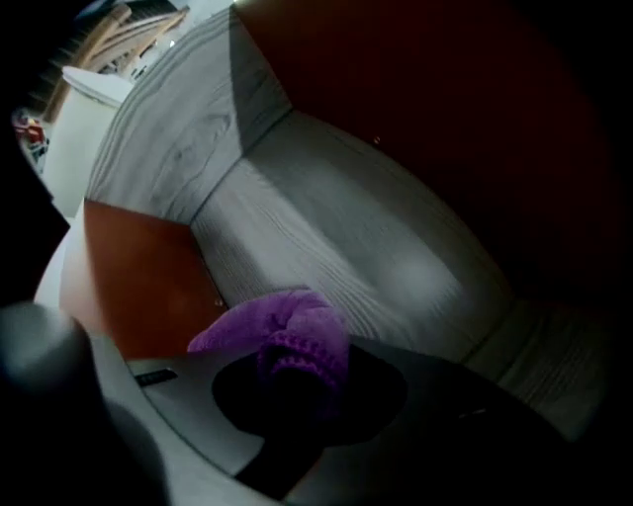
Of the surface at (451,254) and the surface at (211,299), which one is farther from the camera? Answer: surface at (211,299)
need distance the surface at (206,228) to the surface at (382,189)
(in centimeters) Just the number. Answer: 19
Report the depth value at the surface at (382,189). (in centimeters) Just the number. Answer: 10
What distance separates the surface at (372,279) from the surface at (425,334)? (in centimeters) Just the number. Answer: 6
